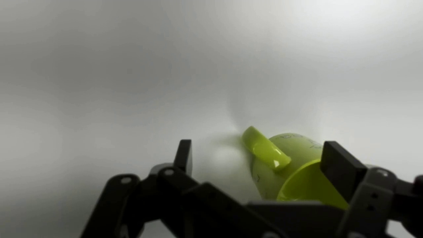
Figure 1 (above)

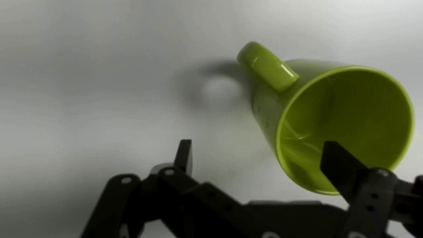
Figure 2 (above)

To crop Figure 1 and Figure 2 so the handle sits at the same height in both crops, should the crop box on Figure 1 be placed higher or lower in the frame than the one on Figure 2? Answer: lower
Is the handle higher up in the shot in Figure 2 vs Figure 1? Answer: yes
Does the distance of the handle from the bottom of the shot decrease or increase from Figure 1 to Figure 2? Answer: increase
